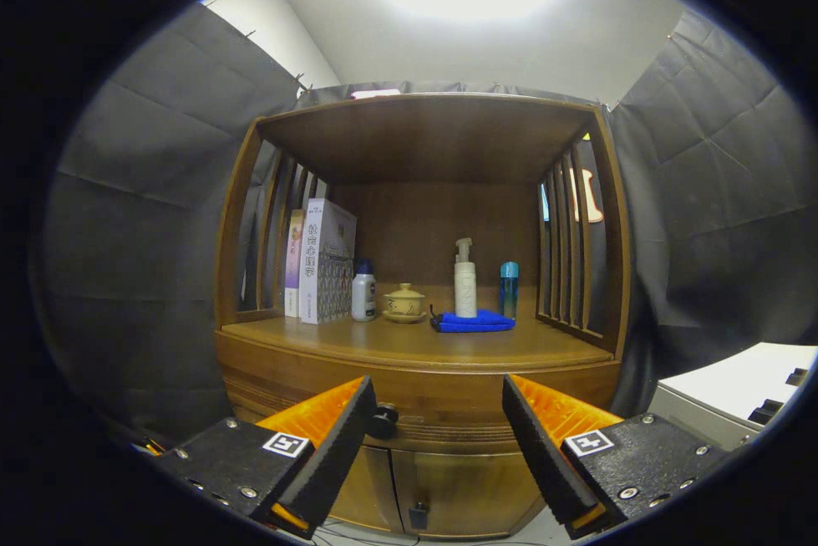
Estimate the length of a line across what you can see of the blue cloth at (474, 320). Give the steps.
Real span ≈ 14.4 cm
Edges: (432, 322), (514, 319)
Span in the image = √((514 − 432)² + (322 − 319)²) = 82 px
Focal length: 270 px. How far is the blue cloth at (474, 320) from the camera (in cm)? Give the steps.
Depth = focal length × real span / span in the image = 270 × 14.4 / 82 = 47.4 cm
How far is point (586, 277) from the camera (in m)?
0.361
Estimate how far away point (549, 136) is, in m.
0.380
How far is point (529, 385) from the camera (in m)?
0.127
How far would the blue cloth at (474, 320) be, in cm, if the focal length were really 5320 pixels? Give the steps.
Depth = focal length × real span / span in the image = 5320 × 14.4 / 82 = 934.2 cm
